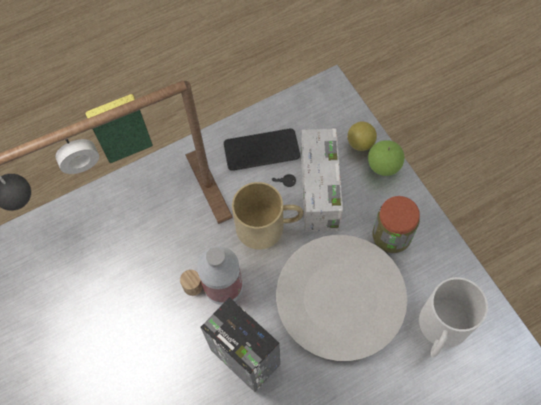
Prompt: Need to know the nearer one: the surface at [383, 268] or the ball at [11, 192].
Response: The ball at [11, 192]

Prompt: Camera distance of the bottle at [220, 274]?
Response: ~112 cm

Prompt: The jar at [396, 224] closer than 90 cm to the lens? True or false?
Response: False

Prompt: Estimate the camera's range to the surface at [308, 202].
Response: ~120 cm

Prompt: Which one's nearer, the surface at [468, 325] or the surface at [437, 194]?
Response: The surface at [468, 325]

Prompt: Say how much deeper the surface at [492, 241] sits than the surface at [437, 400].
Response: ~82 cm

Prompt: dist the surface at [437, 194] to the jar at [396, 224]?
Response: ~91 cm

